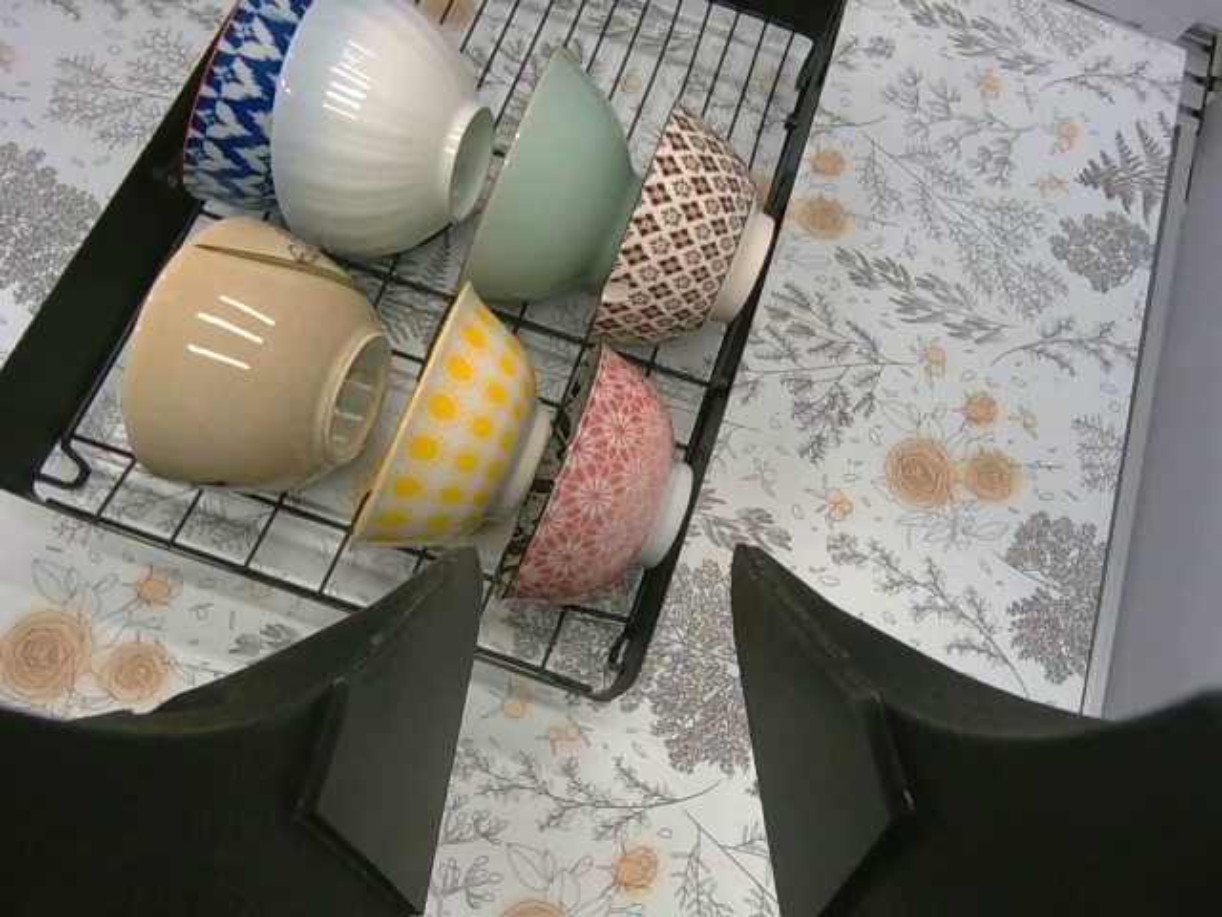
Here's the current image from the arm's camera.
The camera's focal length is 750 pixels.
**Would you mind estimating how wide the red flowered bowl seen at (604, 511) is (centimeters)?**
approx. 6.1 cm

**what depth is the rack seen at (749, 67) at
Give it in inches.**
approx. 18.2 in

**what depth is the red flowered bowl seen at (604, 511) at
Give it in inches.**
approx. 10.7 in

